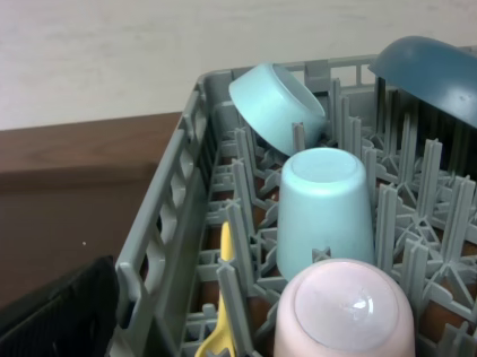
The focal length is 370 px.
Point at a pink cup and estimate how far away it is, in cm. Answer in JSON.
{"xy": [345, 311], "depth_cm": 15.2}
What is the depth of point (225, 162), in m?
0.46
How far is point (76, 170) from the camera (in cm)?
46.9
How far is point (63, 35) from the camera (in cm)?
54.6
